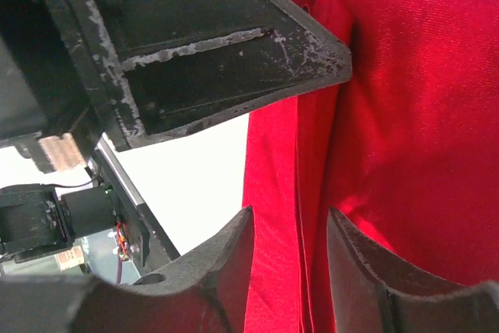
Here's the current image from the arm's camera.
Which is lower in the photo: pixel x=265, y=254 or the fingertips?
pixel x=265, y=254

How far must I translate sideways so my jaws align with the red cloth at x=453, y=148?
right 5.9 centimetres

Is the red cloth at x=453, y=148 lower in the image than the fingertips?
no

